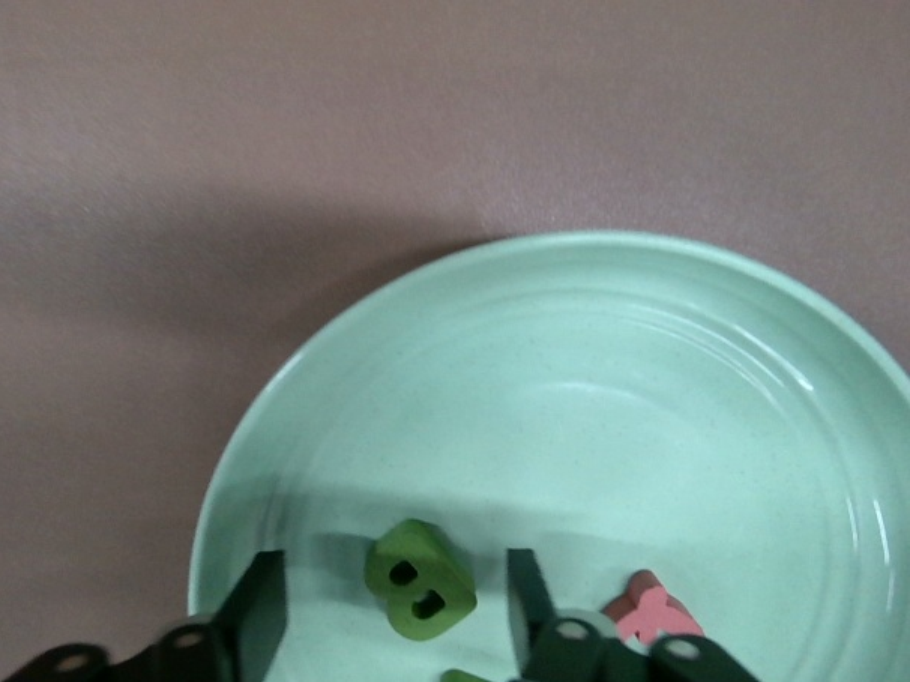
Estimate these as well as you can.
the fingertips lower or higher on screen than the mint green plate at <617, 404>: lower
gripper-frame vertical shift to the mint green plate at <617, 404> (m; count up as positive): 0.049
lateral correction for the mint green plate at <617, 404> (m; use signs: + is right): 0.061
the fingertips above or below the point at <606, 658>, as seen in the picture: above
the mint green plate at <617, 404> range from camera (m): 0.157
